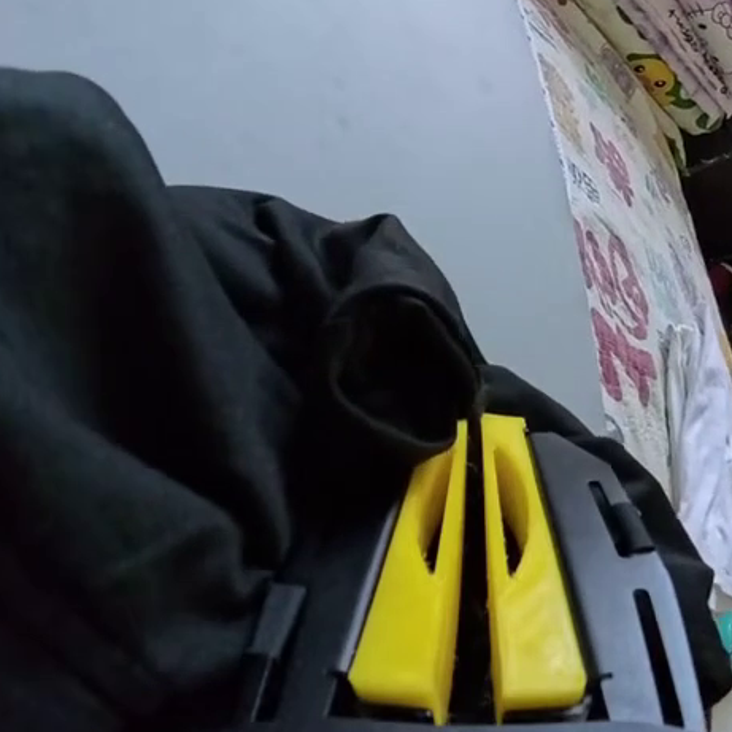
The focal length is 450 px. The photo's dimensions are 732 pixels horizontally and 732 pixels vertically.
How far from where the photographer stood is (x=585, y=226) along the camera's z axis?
1.594 feet

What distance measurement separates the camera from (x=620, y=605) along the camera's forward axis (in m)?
0.056

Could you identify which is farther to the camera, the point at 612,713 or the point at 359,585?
the point at 359,585

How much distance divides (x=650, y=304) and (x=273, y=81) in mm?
589

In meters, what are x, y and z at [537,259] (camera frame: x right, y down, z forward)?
(0.139, -0.092, 0.353)

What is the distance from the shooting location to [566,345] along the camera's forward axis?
1.129 ft

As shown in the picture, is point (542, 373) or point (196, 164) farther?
point (542, 373)

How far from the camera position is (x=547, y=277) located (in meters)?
0.355

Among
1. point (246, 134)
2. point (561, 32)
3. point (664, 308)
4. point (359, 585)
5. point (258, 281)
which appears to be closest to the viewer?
point (359, 585)

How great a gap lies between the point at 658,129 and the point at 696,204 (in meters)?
0.576

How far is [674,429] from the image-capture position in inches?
19.38

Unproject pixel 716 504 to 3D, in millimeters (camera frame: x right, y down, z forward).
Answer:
(460, 175, 451)

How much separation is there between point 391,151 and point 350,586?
10.51 inches

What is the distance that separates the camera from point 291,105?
9.20 inches

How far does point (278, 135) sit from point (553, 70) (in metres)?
0.635

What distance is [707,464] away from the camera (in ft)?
1.530

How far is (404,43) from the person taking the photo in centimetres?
32.6

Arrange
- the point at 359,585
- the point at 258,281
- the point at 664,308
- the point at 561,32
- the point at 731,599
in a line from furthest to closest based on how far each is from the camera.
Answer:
the point at 561,32
the point at 664,308
the point at 731,599
the point at 258,281
the point at 359,585

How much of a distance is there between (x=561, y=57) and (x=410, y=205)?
699 mm

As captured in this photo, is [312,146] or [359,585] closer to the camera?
[359,585]

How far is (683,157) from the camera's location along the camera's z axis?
4.248 feet

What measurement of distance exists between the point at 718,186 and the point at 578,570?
2096 millimetres

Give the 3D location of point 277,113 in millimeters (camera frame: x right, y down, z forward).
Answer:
(-53, -135, 226)
